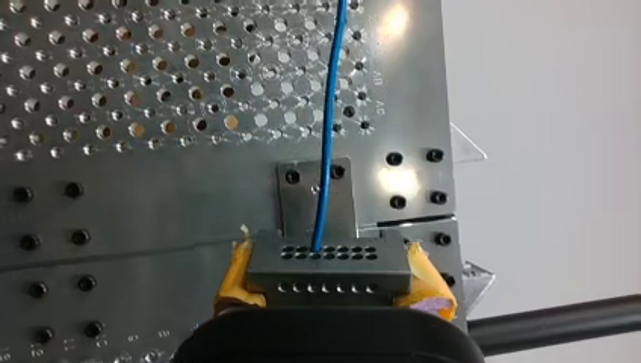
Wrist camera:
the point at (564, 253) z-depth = 15 in
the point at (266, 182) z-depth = 12 in
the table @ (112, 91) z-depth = 11 in
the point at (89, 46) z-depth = 11 in
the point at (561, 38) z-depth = 15 in
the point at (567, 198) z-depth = 15 in
